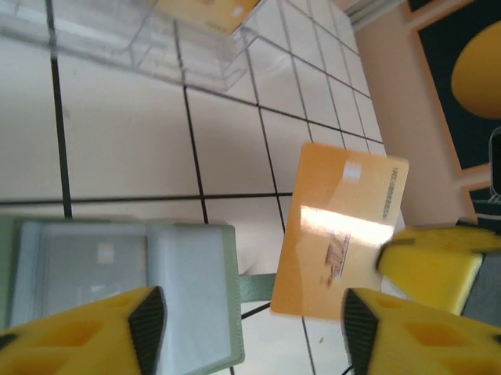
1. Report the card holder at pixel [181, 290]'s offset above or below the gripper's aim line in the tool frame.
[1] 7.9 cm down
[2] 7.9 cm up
1
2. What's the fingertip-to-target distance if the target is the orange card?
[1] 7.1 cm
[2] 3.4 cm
1
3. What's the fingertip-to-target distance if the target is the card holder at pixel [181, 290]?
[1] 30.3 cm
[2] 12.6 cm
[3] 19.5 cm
2
